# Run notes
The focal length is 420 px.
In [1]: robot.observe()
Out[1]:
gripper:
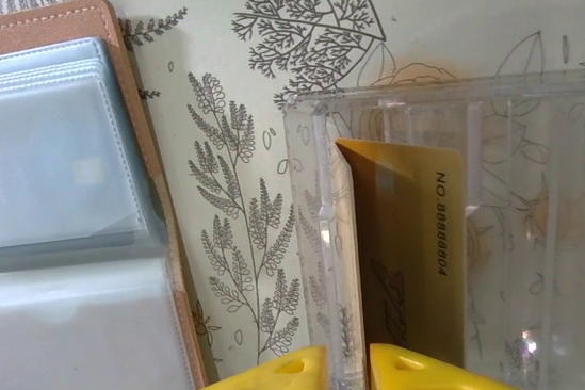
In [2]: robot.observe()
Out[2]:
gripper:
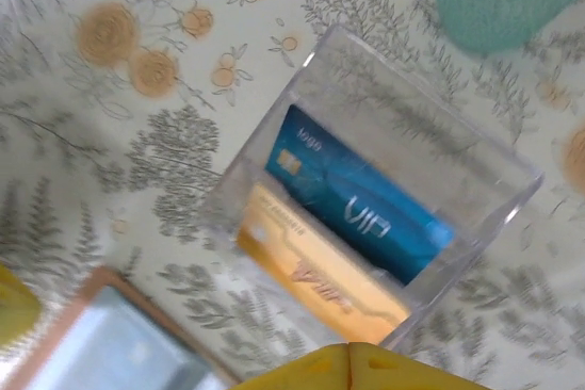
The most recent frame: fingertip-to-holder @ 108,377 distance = 7.1in
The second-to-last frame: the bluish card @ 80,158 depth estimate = 5.3in
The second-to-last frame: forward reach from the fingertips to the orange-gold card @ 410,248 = 0.6in
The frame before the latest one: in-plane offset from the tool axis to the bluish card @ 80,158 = 3.4in to the left and 1.1in up
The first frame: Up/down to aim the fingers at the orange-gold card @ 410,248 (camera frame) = Up
